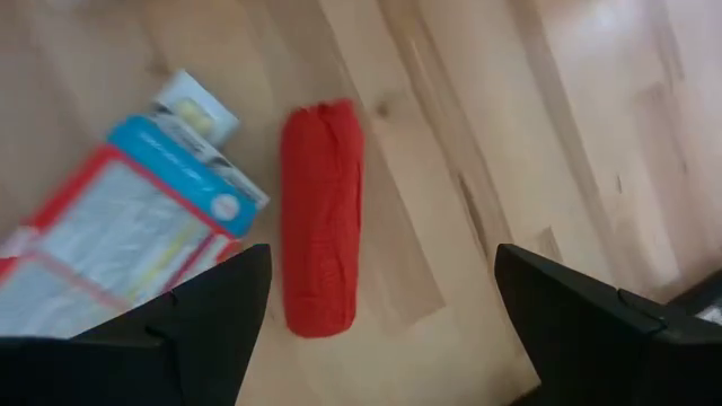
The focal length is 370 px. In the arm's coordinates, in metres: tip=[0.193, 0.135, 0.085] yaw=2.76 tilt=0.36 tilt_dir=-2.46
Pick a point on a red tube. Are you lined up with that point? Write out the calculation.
Red tube: at (322, 214)
Where the gripper would land: (352, 233)
Error right in the image ≈ -0.016 m
Error up in the image ≈ 0.010 m
Image right, in the arm's axes = (cos(yaw), sin(yaw)) = (cos(2.76), sin(2.76)) = (-0.928, 0.372)
Image up, in the arm's axes = (-sin(yaw), cos(yaw)) = (-0.372, -0.928)
Move = error right * image right + error up * image up = -0.016 * (-0.928, 0.372) + 0.010 * (-0.372, -0.928) = (0.011, -0.015) m
New position = tip + move = (0.193, 0.135) + (0.011, -0.015) = (0.204, 0.120) m
Length of the move = sqrt(0.011^2 + (-0.015)^2) = 0.019 m
Lined up (within 0.02 m)? 0.019 < 0.02, so yes
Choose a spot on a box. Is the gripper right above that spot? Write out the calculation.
Box: at (124, 248)
Where the gripper would land: (352, 233)
Error right in the image ≈ -0.102 m
Error up in the image ≈ -0.003 m
Image right, in the arm's axes = (cos(yaw), sin(yaw)) = (cos(2.76), sin(2.76)) = (-0.928, 0.372)
Image up, in the arm's axes = (-sin(yaw), cos(yaw)) = (-0.372, -0.928)
Move = error right * image right + error up * image up = -0.102 * (-0.928, 0.372) + (-0.003) * (-0.372, -0.928) = (0.096, -0.035) m
New position = tip + move = (0.193, 0.135) + (0.096, -0.035) = (0.289, 0.100) m
Length of the move = sqrt(0.096^2 + (-0.035)^2) = 0.102 m
Lined up (within 0.02 m)? 0.102 >= 0.02, so no
